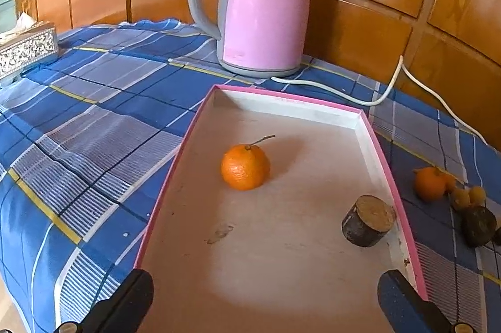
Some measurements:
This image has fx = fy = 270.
(1) When packing a bag, which of the tray @ x=265, y=303 or the orange @ x=245, y=163 is the less bulky item to fit in?
Solution: The orange.
(2) Cropping slivers off the image's upper edge, which object is lost sooner, the orange @ x=245, y=163 or the pink kettle?
Solution: The pink kettle.
(3) If the pink kettle were picked up and set down right beside the orange @ x=245, y=163, would it have moved mostly away from the camera or toward the camera?
Solution: Toward the camera.
(4) If a radar at the camera scanned the scene, which of the pink kettle or the orange @ x=245, y=163 would give the longer echo delay?
Solution: The pink kettle.
